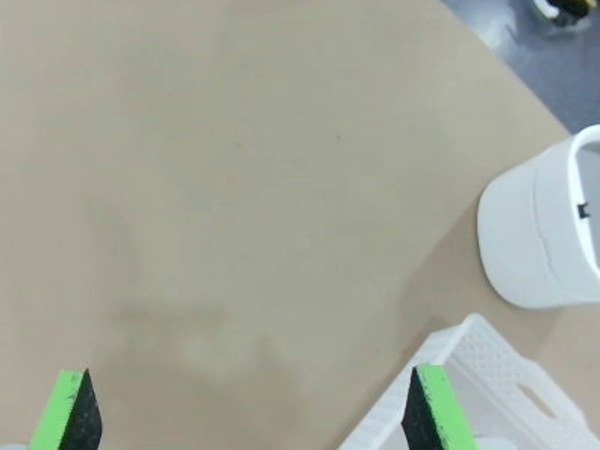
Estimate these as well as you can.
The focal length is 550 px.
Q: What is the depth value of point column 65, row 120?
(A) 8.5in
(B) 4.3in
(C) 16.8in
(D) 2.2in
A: (C)
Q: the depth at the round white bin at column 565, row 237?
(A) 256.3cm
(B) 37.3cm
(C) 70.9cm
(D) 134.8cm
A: (B)
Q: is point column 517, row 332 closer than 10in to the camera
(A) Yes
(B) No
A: (B)
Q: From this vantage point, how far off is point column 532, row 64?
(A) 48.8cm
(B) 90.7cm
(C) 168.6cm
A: (C)
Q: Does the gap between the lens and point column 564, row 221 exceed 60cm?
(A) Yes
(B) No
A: (B)
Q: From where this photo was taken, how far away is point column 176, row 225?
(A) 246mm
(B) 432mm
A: (B)
